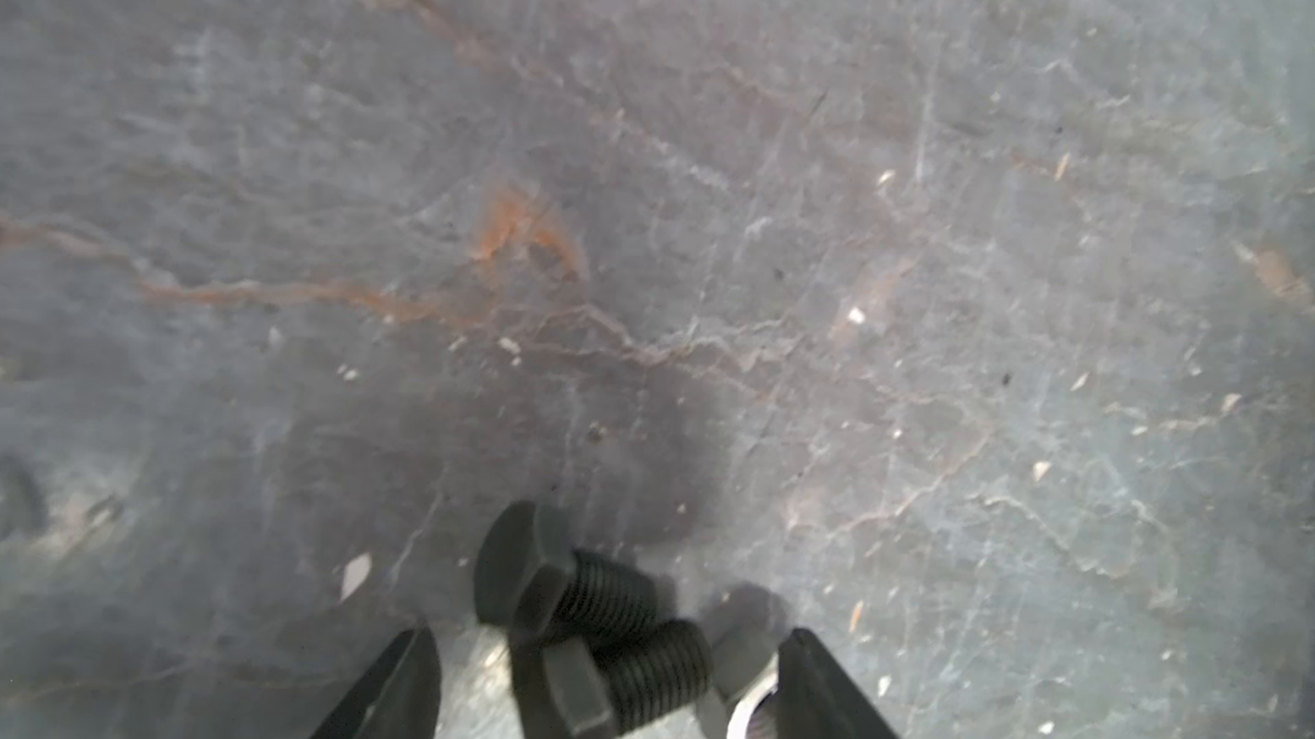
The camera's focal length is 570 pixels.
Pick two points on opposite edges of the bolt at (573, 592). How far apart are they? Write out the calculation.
Actual span ≈ 3.3 cm
Opposite edges: (482, 546), (646, 630)
Span in the image = √((646 - 482)² + (630 - 546)²) = 184 px
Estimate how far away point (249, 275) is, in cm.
8.2
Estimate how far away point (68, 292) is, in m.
0.075
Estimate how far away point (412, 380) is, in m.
0.092
